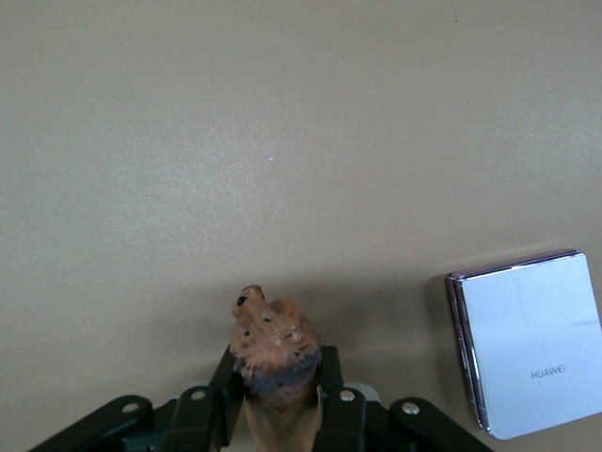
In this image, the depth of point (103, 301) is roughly 18.2 centimetres.
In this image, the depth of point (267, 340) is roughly 13.2 centimetres.
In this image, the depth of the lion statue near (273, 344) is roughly 13.1 centimetres.
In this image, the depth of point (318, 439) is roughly 8.9 centimetres.
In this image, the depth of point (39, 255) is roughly 18.1 centimetres.
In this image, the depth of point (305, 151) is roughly 19.2 centimetres.
